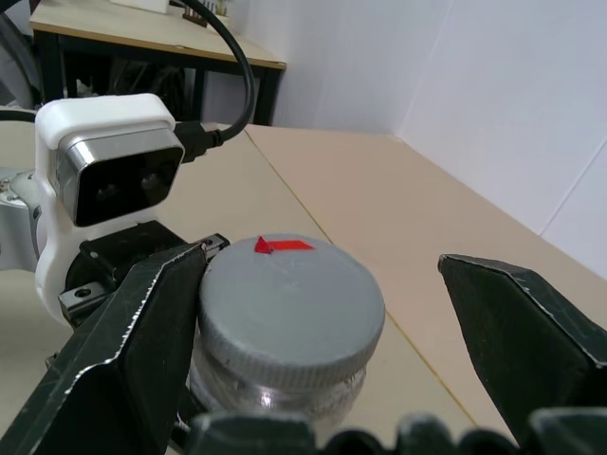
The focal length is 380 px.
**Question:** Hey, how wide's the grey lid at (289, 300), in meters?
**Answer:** 0.044 m.

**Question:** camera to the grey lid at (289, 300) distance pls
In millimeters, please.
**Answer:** 86 mm.

